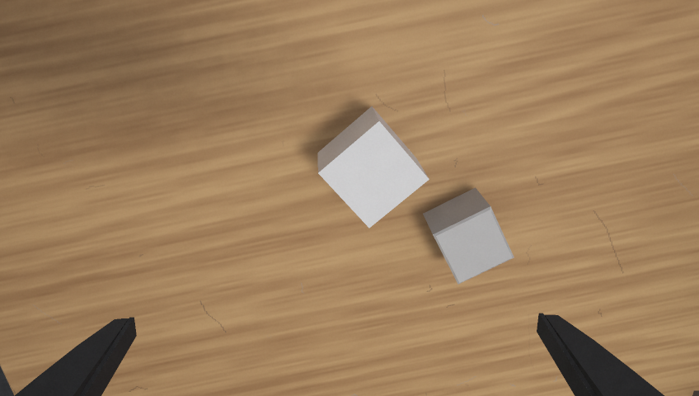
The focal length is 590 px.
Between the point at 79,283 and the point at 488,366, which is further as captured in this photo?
the point at 488,366

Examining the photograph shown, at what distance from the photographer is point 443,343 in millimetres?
377

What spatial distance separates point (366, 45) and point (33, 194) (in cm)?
20.1

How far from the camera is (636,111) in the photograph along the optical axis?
33.4 centimetres

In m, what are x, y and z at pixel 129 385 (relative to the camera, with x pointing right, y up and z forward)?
(-0.139, -0.118, 0.375)

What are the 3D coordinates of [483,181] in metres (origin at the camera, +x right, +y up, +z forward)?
(0.077, 0.009, 0.343)

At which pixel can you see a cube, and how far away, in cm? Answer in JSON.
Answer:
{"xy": [370, 167], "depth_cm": 29.5}

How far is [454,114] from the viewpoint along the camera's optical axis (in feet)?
1.078

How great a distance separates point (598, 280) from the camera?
36.8 cm

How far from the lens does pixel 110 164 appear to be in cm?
32.7

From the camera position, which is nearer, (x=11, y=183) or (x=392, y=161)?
(x=392, y=161)

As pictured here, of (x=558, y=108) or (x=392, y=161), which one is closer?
(x=392, y=161)

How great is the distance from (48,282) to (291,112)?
176 mm

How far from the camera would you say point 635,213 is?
354mm

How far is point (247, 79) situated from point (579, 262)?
0.225 metres

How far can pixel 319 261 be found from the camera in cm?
35.4

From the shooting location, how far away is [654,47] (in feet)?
1.057

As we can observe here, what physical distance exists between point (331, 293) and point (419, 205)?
0.076 meters
